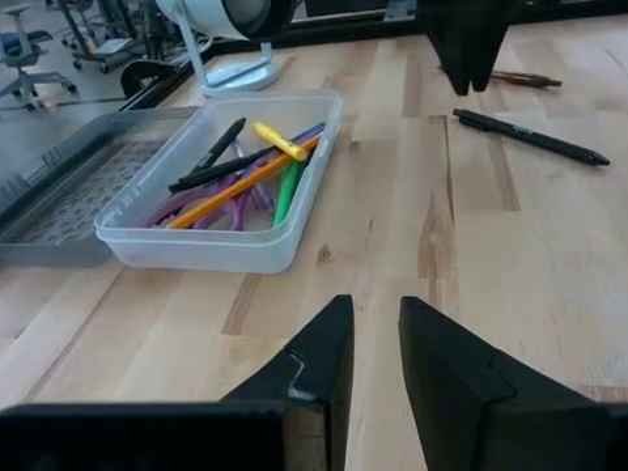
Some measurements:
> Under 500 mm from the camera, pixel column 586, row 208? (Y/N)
Y.
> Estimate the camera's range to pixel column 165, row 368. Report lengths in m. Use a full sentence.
Pixel column 165, row 368 appears at a camera distance of 0.231 m.
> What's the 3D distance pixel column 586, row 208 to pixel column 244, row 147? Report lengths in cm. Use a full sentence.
A straight line from pixel column 586, row 208 to pixel column 244, row 147 would be 28.5 cm long.
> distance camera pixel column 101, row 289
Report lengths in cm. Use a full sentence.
Pixel column 101, row 289 has a depth from the camera of 29.1 cm.
